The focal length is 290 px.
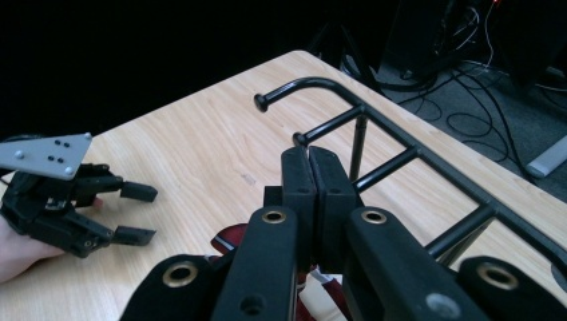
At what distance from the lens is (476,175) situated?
375 mm

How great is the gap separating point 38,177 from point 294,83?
0.240 meters

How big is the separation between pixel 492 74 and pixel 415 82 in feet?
1.457

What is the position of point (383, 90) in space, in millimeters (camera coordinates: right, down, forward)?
(531, -371, 1540)

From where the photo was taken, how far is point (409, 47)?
1.417 metres

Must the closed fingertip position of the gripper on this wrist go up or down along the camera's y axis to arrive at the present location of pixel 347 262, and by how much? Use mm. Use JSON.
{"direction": "down", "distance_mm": 21}

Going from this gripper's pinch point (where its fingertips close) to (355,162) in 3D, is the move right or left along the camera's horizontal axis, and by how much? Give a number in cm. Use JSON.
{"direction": "right", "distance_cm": 4.4}

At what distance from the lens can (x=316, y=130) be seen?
174 millimetres

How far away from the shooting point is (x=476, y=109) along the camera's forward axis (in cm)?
141.2

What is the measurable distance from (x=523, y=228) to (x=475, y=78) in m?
1.792

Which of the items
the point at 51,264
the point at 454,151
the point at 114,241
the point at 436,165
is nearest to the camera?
the point at 436,165

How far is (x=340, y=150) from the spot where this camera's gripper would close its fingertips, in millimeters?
315

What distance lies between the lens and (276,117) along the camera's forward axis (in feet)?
1.556

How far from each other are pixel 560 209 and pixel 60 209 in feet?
1.778

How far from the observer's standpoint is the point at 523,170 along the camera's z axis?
1.159 meters

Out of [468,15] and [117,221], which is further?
[468,15]

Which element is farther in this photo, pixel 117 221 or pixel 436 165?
pixel 117 221

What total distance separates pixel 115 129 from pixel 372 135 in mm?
411

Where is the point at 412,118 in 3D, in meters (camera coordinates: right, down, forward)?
(0.203, -0.066, 0.454)

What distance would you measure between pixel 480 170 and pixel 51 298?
52.5cm

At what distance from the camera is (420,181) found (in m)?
0.375

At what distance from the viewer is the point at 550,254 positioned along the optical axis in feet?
0.384

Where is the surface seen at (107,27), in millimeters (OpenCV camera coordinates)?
(-401, -304, 659)

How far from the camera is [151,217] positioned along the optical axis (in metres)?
0.362

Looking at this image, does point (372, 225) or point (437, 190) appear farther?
point (437, 190)

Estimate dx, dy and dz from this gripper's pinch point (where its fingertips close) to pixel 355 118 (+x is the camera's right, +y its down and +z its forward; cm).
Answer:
(3.7, -3.3, 7.1)

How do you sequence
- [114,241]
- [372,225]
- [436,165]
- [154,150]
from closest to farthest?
1. [372,225]
2. [436,165]
3. [114,241]
4. [154,150]
